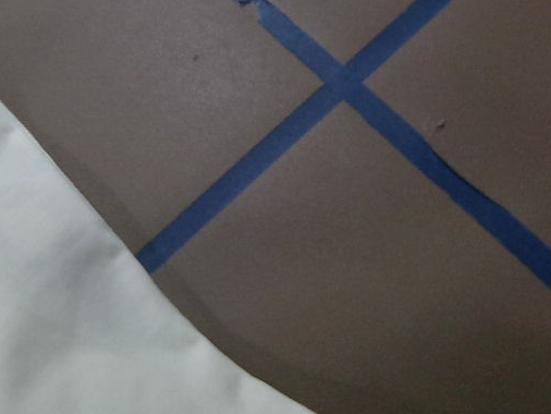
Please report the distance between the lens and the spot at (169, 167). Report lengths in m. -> Somewhere near 0.198 metres.
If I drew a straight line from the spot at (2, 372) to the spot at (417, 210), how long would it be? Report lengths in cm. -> Close to 15.9 centimetres.
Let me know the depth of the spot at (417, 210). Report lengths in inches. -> Approximately 7.1 inches.
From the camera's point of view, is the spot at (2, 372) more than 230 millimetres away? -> nope
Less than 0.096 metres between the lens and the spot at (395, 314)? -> nope
